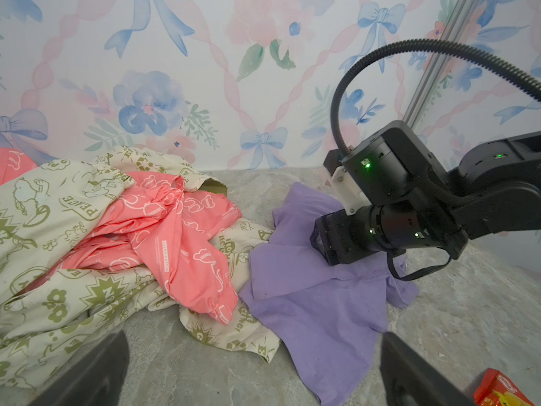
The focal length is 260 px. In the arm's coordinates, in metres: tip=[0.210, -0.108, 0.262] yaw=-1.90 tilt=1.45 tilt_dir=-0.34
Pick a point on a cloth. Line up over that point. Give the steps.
Cloth: at (321, 305)
Going straight down, the gripper lands: below the picture
Error right in the picture: about 0.145 m
Error up in the picture: about 0.188 m
Picture right, in the arm's axes = (cos(yaw), sin(yaw)) = (cos(-1.90), sin(-1.90)) = (-0.323, -0.946)
Picture up, in the arm's axes = (-sin(yaw), cos(yaw)) = (0.946, -0.323)
Move = error right * picture right + error up * picture up = 0.145 * (-0.323, -0.946) + 0.188 * (0.946, -0.323) = (0.131, -0.198) m
Goal = tip + move = (0.210, -0.108) + (0.131, -0.198) = (0.341, -0.306) m
Length of the move = sqrt(0.131^2 + (-0.198)^2) = 0.237 m
Already lined up (within 0.02 m)? 0.237 >= 0.02, so no
